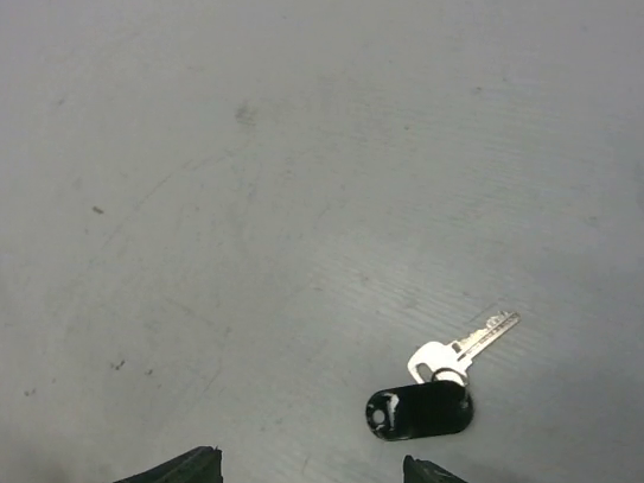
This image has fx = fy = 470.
What would a ruler say the black key is, lengthwise?
Answer:
4.5 cm
Can the hand, opened 4 cm, get around the black key? Return a boolean.
Answer:
True
